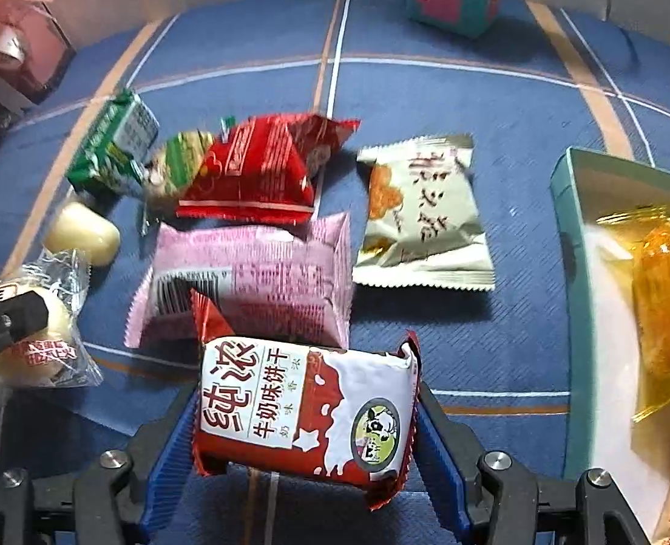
Which one is less deep in the scene, the red packet at pixel (258, 169) or the green packet at pixel (111, 145)?
1: the red packet
2: the green packet
1
Which one is less deep in the scene, the jelly cup at pixel (83, 235) or the spot at pixel (47, 269)?
1: the spot at pixel (47, 269)
2: the jelly cup at pixel (83, 235)
1
Which one is less deep in the scene, the red-and-white milk biscuit packet at pixel (295, 400) or the teal open box at pixel (568, 223)?
1: the red-and-white milk biscuit packet
2: the teal open box
1
Which one is less deep in the scene, the cake at pixel (36, 345) or the spot at pixel (527, 371)?
1: the spot at pixel (527, 371)
2: the cake at pixel (36, 345)
2
Which one is less deep in the scene, the spot at pixel (101, 161) or the pink packet at pixel (246, 277)?
1: the pink packet at pixel (246, 277)
2: the spot at pixel (101, 161)
1
